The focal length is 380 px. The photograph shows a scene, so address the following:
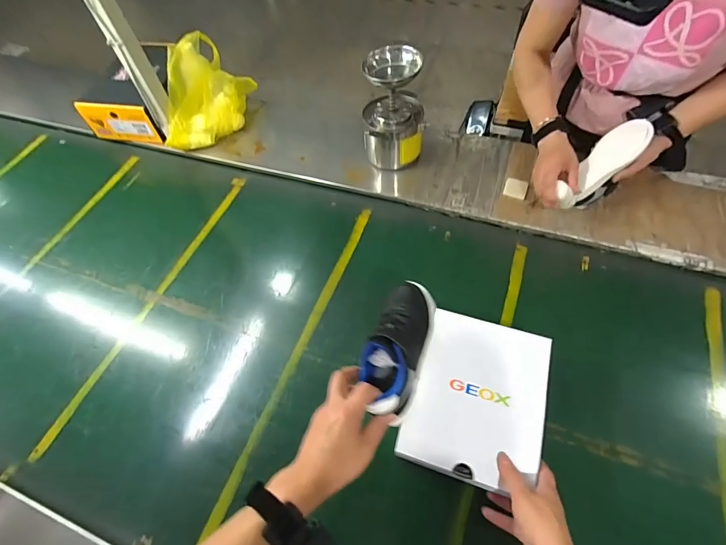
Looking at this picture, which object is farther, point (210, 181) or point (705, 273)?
point (210, 181)

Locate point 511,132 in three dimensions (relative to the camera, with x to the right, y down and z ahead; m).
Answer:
(0.477, -0.447, 1.217)

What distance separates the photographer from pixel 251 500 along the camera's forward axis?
384mm

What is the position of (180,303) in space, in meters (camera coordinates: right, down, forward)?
(-0.380, 0.065, 0.791)

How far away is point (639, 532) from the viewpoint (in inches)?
21.47

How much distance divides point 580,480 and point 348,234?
0.63 m

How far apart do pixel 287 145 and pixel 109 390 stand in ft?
2.22

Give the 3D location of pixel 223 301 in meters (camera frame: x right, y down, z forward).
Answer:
(-0.289, 0.061, 0.791)

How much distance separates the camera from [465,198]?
86.1cm

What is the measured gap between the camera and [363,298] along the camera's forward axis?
75.9 centimetres

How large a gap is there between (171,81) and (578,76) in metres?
0.98

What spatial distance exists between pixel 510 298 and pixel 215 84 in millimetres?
910

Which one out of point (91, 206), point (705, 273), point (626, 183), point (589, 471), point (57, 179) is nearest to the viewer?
point (589, 471)

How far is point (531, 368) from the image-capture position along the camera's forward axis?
1.867 ft

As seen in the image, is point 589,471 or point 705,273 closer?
point 589,471

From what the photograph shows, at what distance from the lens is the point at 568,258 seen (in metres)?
0.79

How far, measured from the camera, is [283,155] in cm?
97.9

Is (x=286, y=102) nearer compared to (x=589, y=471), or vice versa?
(x=589, y=471)

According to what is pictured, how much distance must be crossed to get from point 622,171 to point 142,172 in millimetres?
1135

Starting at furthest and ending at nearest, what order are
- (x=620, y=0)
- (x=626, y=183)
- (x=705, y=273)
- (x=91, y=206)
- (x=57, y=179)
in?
(x=57, y=179) > (x=91, y=206) > (x=626, y=183) > (x=705, y=273) > (x=620, y=0)

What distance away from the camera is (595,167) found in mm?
753

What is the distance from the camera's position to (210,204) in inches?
39.39

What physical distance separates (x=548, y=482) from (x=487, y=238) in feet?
1.57
